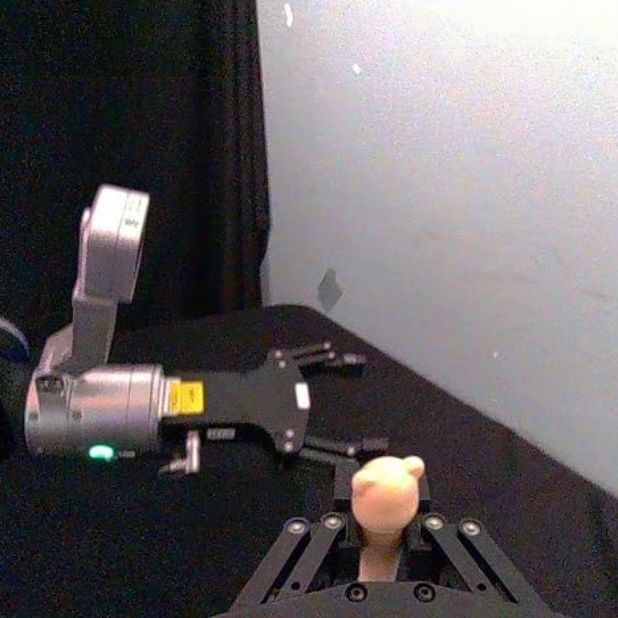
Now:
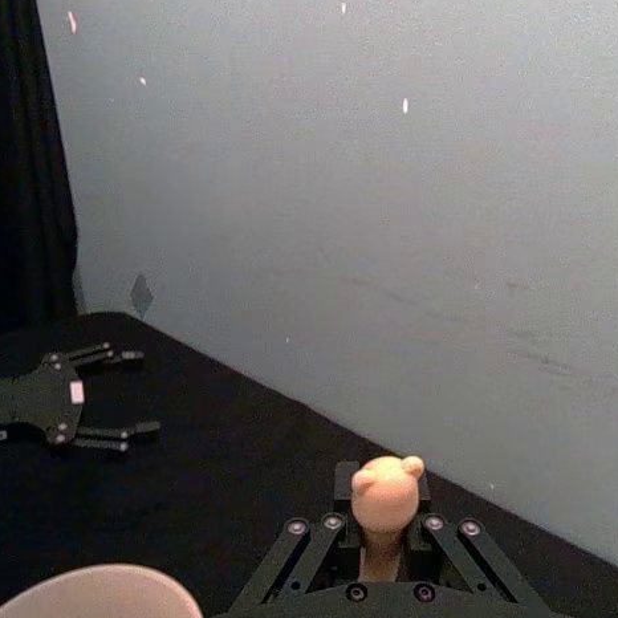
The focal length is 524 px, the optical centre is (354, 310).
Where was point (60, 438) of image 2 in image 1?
[288, 446]
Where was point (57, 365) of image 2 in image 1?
[282, 363]
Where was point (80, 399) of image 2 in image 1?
[306, 405]
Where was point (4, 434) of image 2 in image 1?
[232, 433]
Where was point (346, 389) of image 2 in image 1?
[568, 419]
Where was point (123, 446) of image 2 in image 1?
[350, 463]
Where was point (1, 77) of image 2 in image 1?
[219, 72]
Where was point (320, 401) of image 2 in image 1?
[530, 427]
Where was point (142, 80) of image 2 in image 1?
[356, 67]
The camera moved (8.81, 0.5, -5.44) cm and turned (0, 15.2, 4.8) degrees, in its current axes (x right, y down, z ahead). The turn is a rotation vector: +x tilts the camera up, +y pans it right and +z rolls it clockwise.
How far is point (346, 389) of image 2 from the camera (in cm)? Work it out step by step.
Same point in image 1: (568, 419)
Lens distortion: small
With the camera's turn undone = (568, 419) rotated by (0, -15.2, -4.8) degrees = (426, 400)
Parallax in x = 426 − 346 = 80 px
Pixels from centre = 426 − 354 = 72 px
Depth = (focal length × move right − pixels from centre × move ahead) / parallax = (524 × 8.81 − 72 × (-5.44)) / 80 = (4616.44 − (-391.68)) / 80 = 5008.12 / 80 = 62.6 cm
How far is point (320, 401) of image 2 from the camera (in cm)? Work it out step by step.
Same point in image 1: (530, 427)
Lens distortion: small
With the camera's turn undone = (530, 427) rotated by (0, -15.2, -4.8) degrees = (393, 412)
Parallax in x = 393 − 320 = 73 px
Pixels from centre = 393 − 354 = 39 px
Depth = (focal length × move right − pixels from centre × move ahead) / parallax = (524 × 8.81 − 39 × (-5.44)) / 73 = (4616.44 − (-212.16)) / 73 = 4828.6 / 73 = 66.1 cm
